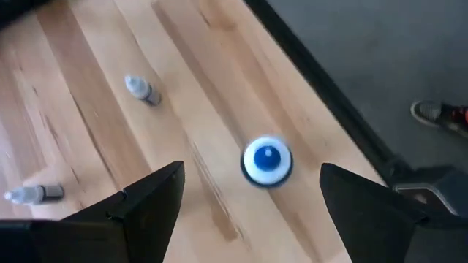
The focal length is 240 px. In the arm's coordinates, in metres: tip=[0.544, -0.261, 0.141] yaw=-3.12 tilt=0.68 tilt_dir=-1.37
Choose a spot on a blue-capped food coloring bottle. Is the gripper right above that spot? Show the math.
Blue-capped food coloring bottle: at (267, 161)
Spot straight below the gripper: (260, 181)
Offset right in the image ≈ 0.004 m
Offset up in the image ≈ 0.010 m
Image right, in the arm's axes = (cos(yaw), sin(yaw)) = (cos(-3.12), sin(-3.12)) = (-1.000, -0.022)
Image up, in the arm's axes = (-sin(yaw), cos(yaw)) = (0.022, -1.000)
Move = offset right · image right + offset up · image up = 0.004 · (-1.000, -0.022) + 0.010 · (0.022, -1.000) = (-0.004, -0.010) m
Goal = tip + move = (0.544, -0.261) + (-0.004, -0.010) = (0.540, -0.271) m
Length of the move = √((-0.004)² + (-0.010)²) = 0.011 m
Lined up (within 0.02 m)? 0.011 < 0.02, so yes
